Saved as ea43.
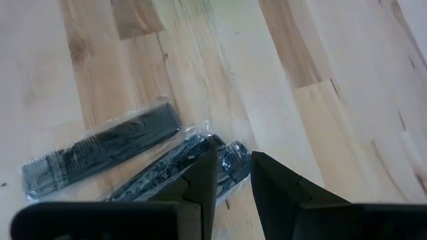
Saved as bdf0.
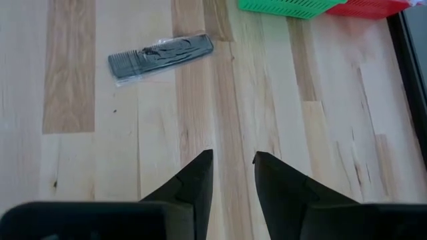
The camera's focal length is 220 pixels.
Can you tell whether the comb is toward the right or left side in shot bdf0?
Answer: left
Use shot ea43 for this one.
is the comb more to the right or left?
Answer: left
